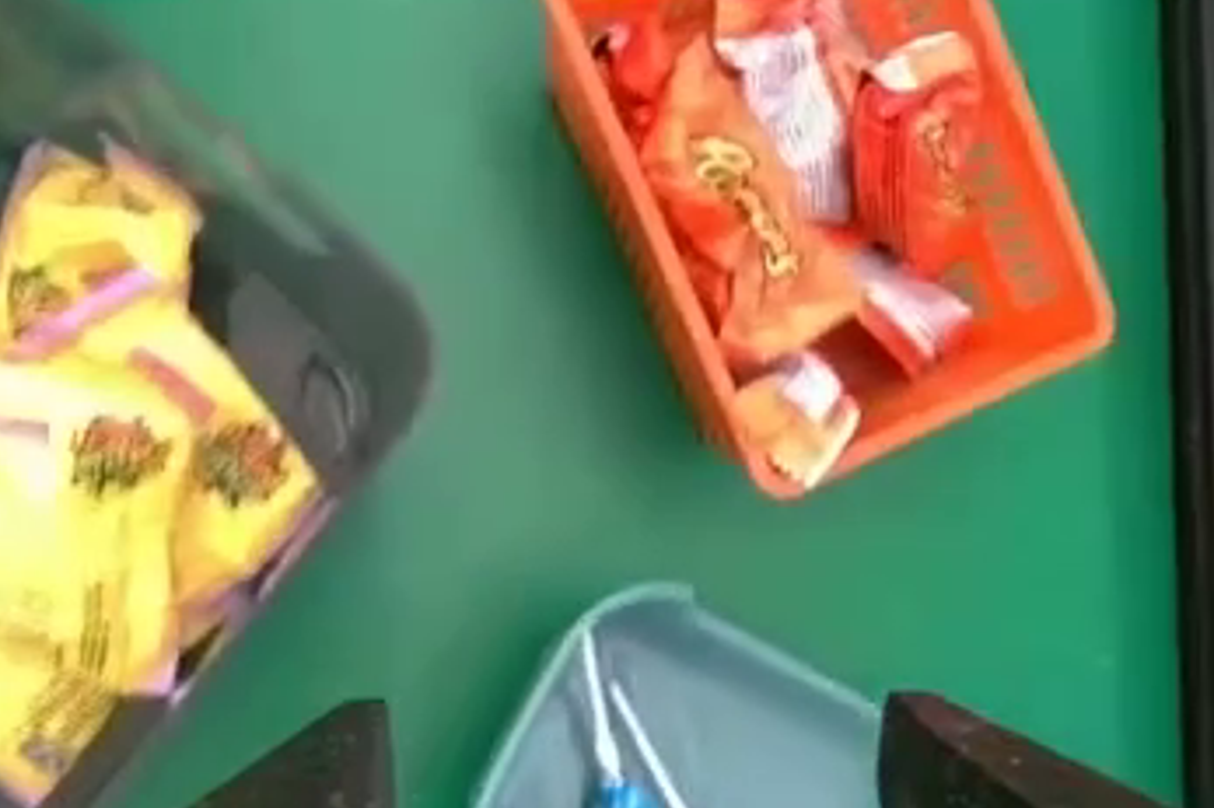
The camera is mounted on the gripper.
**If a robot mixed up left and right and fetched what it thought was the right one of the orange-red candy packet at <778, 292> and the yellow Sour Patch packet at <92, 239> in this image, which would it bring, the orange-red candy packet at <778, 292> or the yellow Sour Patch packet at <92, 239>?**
the yellow Sour Patch packet

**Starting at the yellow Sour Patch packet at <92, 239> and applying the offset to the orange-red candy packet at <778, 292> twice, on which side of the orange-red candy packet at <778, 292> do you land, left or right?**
right

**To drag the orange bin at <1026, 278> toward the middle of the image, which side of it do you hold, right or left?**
left

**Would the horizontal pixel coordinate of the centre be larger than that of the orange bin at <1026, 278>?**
no

